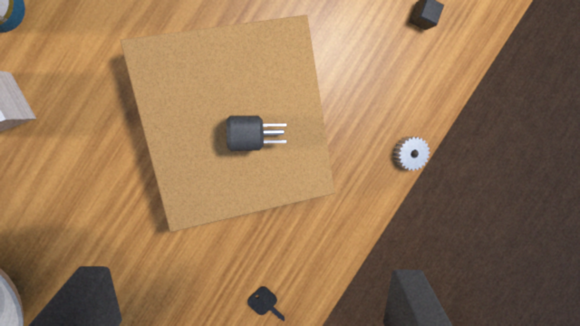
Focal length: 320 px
planar end effector move to the box at (x=215, y=89):
5 cm to the left; 4 cm up
L/R of the plug w.r.t. gripper:
Left
the block at (x=426, y=14) up/down offset (gripper frame):
9 cm up
nearest to tool tip (the spot at (x=221, y=139) vs the gear):
The spot at (x=221, y=139)
forward reach from the jaw tips to the spot at (x=343, y=86):
24 cm
